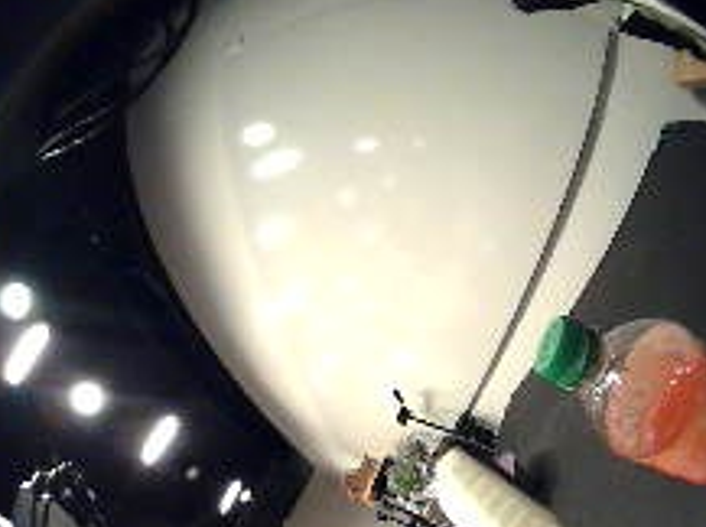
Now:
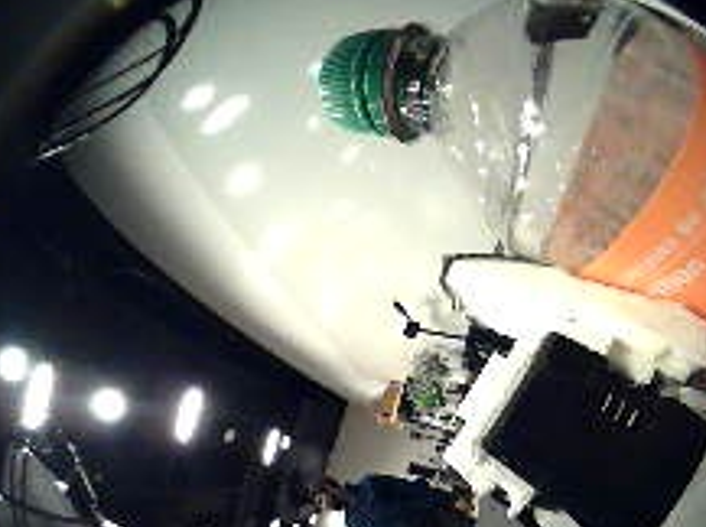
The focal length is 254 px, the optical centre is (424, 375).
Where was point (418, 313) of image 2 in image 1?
[413, 403]
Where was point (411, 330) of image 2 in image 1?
[403, 416]
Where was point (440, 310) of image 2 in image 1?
[435, 402]
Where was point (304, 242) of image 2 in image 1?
[324, 317]
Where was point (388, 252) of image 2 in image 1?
[399, 345]
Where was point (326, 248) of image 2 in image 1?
[344, 328]
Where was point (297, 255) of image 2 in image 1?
[314, 325]
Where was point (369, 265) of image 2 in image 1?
[378, 351]
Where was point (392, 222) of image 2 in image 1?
[409, 322]
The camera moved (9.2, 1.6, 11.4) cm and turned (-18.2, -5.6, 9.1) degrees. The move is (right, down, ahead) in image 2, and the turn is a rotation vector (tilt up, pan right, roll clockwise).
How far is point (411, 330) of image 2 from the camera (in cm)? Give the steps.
Same point in image 1: (403, 416)
Lens distortion: small
With the camera's turn undone = (403, 416) rotated by (18.2, 5.6, -9.1) degrees = (428, 336)
Parallax in x = 428 - 411 = 17 px
Pixels from centre = 428 - 424 = 4 px
Depth = (focal length · move right - pixels from centre · move ahead) / parallax = (254 · 9.2 - 4 · 11.4) / 17 = (2336.8 - 45.6) / 17 = 2291.2 / 17 = 134.8 cm
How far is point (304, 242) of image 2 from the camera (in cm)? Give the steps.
Same point in image 1: (324, 317)
Lens distortion: too large to triangulate
Depth ≈ 103.9 cm
